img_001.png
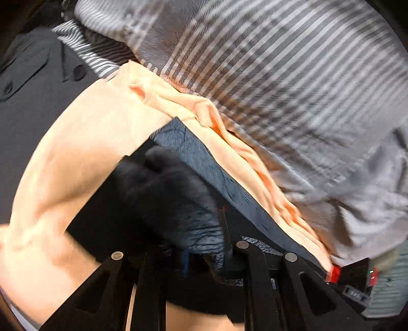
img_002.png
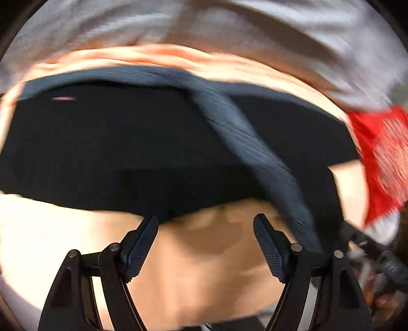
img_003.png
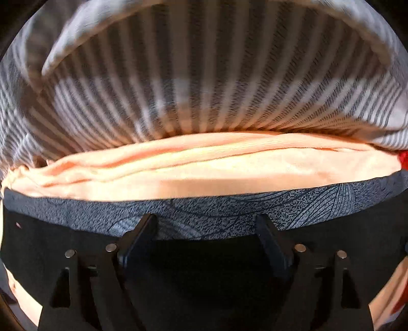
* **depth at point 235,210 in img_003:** 10.3 centimeters
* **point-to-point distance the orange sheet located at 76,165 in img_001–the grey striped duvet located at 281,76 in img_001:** 21.9 centimeters
